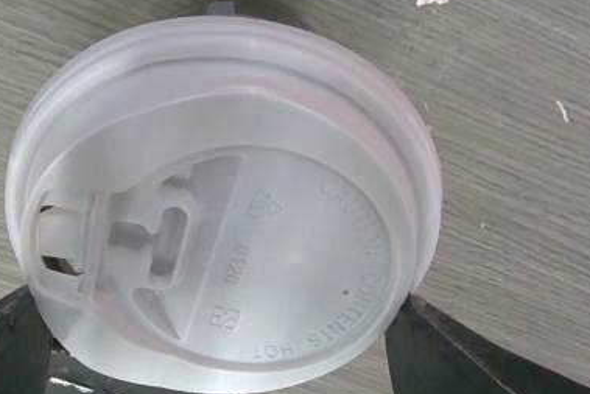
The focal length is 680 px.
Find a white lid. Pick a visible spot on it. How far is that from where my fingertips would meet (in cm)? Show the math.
Where the fingertips would meet: at (218, 303), depth: about 14.9 cm
White lid: at (223, 175), depth: about 12.1 cm
Ahead = object depth - fingertip depth = 12.1 - 14.9 = -2.8 cm
Right of the fingertips: about 0.2 cm
Down from the fingertips: about -2.6 cm
Distance = sqrt(ahead^2 + right^2 + down^2) = sqrt((-2.8)^2 + 0.2^2 + (-2.6)^2) = 3.8 cm
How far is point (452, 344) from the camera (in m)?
0.108
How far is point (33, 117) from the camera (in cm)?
12.5
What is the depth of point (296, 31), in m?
0.121
